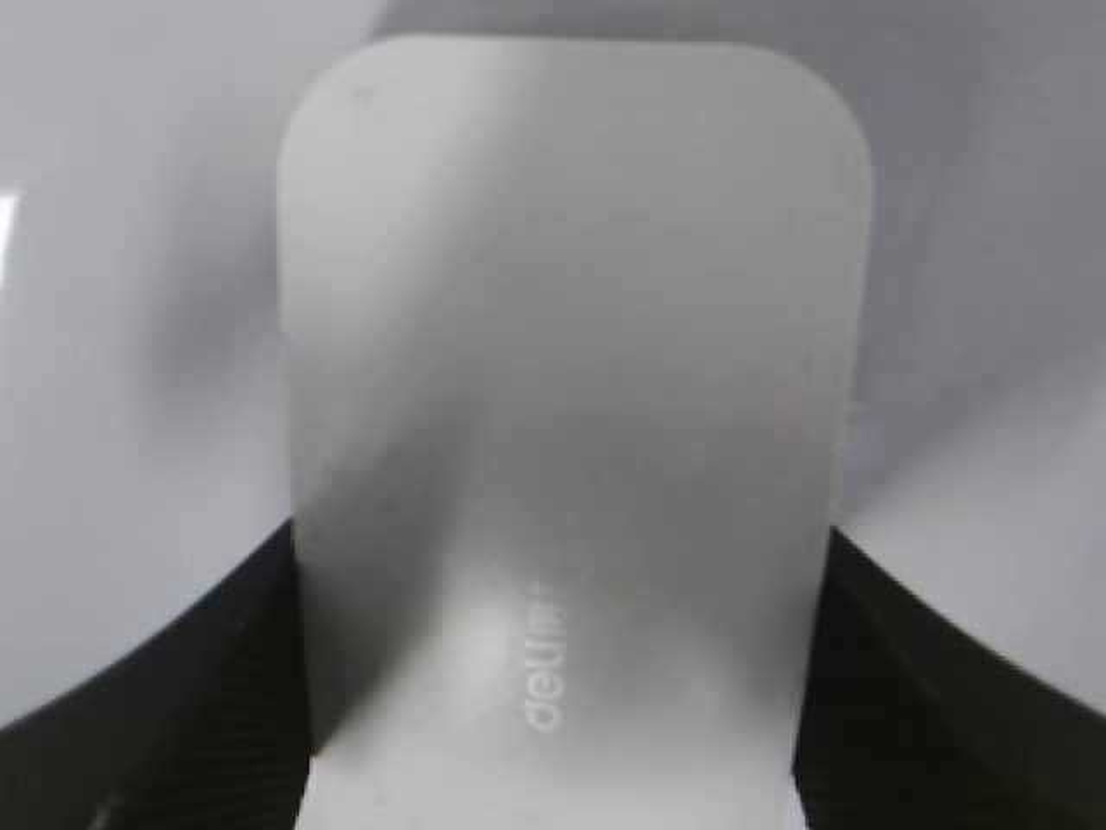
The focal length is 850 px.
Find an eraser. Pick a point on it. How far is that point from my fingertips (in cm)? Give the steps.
Where the fingertips would meet: at (548, 561), depth ≈ 12.1 cm
Eraser: at (571, 398), depth ≈ 9.1 cm
Forward = object depth - fingertip depth = 9.1 - 12.1 = -3.0 cm
Right of the fingertips ≈ 0.3 cm
Down from the fingertips ≈ -2.4 cm
Total distance = √(forward² + right² + down²) = √((-3.0)² + 0.3² + (-2.4)²) = 3.9 cm
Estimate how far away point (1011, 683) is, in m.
0.08
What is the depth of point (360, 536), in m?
0.10
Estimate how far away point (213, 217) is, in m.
0.12
